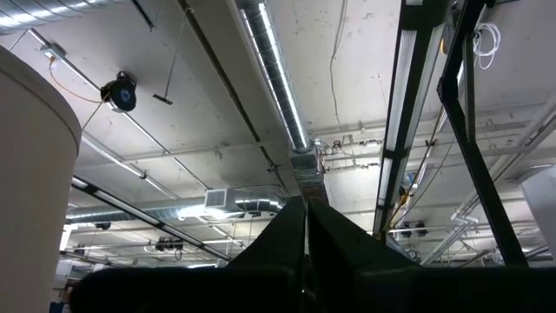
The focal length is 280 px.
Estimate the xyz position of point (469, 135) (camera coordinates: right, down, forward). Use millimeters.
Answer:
(533, -67, 784)

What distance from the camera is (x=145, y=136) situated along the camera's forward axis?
105.06 inches

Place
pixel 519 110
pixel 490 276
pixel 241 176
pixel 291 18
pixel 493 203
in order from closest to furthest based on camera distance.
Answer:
pixel 490 276 → pixel 493 203 → pixel 291 18 → pixel 519 110 → pixel 241 176

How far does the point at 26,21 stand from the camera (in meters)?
1.471

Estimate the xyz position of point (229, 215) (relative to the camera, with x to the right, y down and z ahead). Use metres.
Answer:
(-0.630, 0.697, 3.495)

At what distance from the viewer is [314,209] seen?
0.298 feet

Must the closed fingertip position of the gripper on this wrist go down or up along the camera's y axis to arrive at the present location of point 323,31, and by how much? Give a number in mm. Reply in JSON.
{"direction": "up", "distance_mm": 842}

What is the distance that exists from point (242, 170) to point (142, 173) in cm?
112.7

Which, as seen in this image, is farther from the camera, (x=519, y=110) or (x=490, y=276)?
(x=519, y=110)

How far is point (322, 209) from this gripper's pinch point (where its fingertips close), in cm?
2.0

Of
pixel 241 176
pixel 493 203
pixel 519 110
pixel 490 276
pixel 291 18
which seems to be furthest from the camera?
pixel 241 176

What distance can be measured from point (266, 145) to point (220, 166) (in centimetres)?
63.1

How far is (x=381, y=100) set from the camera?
2296 mm

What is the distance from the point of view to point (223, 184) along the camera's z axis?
3.412m

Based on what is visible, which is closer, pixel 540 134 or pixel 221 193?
pixel 540 134

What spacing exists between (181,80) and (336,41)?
1.179 meters

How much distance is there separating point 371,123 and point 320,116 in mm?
477

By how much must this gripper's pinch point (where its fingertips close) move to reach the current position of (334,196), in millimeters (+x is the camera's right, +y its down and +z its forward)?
(673, 455, 3421)

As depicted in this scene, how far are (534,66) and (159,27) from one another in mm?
2666

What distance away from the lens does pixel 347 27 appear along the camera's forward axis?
1784mm

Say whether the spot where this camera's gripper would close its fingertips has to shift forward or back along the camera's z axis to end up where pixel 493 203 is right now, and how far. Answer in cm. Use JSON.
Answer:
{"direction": "forward", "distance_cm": 55.2}

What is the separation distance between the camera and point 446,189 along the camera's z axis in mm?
3377

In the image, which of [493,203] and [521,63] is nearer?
[493,203]

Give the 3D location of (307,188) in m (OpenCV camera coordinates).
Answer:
(0.307, 0.325, 3.144)

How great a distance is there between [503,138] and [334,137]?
5.292 ft

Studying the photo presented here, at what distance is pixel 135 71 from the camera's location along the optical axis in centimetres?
206.4

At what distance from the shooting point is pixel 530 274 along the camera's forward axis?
0.035m
